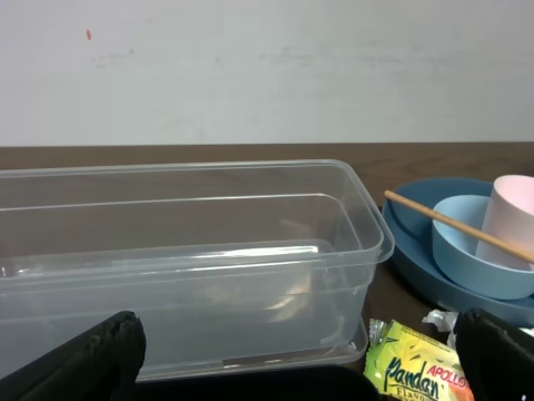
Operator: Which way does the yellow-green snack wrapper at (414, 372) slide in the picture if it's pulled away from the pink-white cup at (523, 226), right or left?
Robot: left
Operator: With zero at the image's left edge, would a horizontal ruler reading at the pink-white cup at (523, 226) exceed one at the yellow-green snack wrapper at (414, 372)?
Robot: yes
